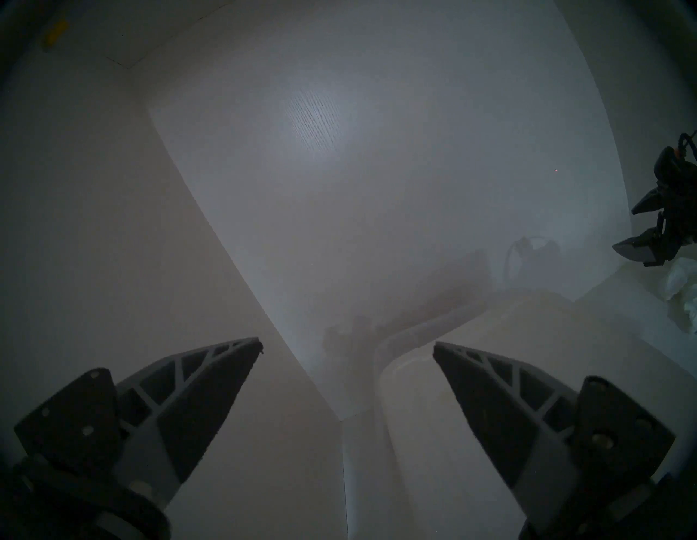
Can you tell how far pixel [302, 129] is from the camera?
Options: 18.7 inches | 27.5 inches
18.7 inches
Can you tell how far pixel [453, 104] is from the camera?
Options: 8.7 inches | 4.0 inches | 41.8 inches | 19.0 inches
19.0 inches
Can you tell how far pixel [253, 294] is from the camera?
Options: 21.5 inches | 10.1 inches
21.5 inches
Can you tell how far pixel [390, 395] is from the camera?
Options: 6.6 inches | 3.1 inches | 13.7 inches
13.7 inches
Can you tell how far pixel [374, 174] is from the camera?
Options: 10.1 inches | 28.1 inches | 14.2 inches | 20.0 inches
20.0 inches
